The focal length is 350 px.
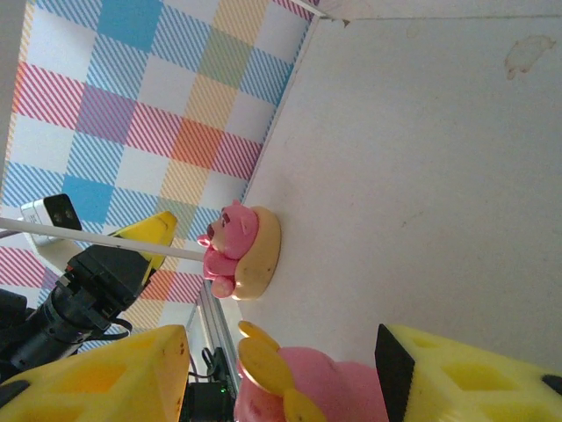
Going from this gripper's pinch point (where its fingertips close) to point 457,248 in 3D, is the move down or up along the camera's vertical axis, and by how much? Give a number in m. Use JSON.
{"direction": "up", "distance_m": 0.024}

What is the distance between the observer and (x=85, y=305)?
0.305 metres

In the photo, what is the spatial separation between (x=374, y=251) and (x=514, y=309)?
56 mm

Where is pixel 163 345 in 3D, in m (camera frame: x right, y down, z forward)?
(-0.025, 0.030, 0.076)

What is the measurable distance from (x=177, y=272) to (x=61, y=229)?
598 millimetres

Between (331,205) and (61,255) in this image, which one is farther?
(61,255)

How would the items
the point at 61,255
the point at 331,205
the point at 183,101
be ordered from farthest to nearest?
1. the point at 183,101
2. the point at 61,255
3. the point at 331,205

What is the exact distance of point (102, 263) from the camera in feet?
1.008

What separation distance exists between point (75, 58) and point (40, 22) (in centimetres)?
6.4

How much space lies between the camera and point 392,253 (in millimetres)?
132

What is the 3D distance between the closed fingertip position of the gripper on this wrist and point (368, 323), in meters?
0.055

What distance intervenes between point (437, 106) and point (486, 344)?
83 mm

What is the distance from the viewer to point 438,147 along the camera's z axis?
12.4cm

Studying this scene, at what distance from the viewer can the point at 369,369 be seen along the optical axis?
0.125 meters

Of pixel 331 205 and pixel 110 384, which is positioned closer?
pixel 110 384

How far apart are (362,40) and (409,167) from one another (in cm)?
8.8

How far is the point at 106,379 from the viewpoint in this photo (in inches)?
2.72

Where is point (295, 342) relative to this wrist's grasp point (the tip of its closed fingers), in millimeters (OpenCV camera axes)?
(8, 31, 83)

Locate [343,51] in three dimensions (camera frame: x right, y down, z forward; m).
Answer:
(0.038, -0.092, 0.197)

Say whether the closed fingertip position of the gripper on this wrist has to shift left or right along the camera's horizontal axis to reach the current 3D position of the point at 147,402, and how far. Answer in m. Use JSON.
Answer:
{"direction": "left", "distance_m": 0.027}

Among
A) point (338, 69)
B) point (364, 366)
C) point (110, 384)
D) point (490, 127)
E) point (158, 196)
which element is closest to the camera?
point (110, 384)

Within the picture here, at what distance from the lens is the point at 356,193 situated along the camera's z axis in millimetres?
159

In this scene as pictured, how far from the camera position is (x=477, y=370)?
0.069 metres

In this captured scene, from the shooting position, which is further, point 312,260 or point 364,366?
point 312,260

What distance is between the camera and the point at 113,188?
685mm

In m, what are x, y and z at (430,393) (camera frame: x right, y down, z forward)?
(0.028, 0.033, 0.061)

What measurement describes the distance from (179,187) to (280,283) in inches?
22.76
